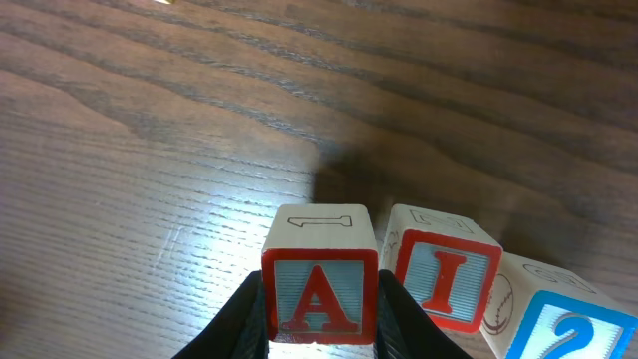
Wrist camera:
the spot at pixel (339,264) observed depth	0.081 metres
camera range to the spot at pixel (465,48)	0.115 metres
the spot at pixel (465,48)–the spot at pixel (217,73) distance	0.093 metres
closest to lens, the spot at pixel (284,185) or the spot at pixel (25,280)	The spot at pixel (284,185)
